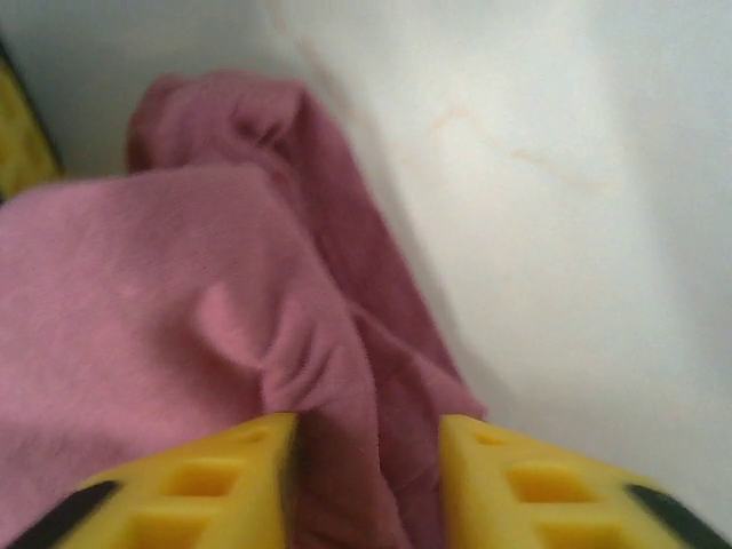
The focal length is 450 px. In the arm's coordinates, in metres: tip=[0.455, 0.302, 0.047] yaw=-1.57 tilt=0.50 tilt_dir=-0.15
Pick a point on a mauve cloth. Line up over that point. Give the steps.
Mauve cloth: at (172, 297)
Going straight down, the gripper lands at: (370, 435)
Gap right in the image ~ -0.037 m
Gap up in the image ~ 0.028 m
Image right, in the arm's axes = (cos(yaw), sin(yaw)) = (cos(-1.57), sin(-1.57)) = (0.001, -1.000)
Image up, in the arm's axes = (-sin(yaw), cos(yaw)) = (1.000, 0.001)
Move = gap right * image right + gap up * image up = -0.037 * (0.001, -1.000) + 0.028 * (1.000, 0.001) = (0.028, 0.037) m
Target = tip + move = (0.455, 0.302) + (0.028, 0.037) = (0.483, 0.339) m
Length of the move = sqrt(0.028**2 + 0.037**2) = 0.046 m
Lined up before moving (within 0.02 m)? 0.046 >= 0.02, so no
